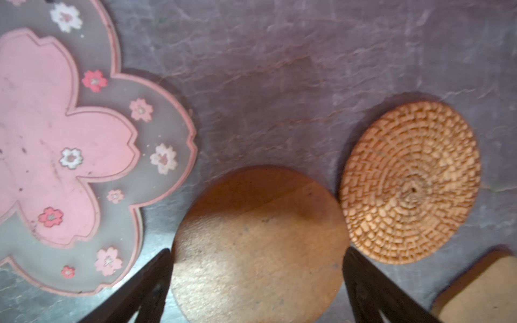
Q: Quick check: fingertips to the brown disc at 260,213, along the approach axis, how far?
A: 1.7 centimetres
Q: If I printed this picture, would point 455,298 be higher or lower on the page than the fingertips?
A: lower
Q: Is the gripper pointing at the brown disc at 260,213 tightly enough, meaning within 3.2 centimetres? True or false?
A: true
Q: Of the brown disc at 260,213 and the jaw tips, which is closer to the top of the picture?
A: the brown disc at 260,213
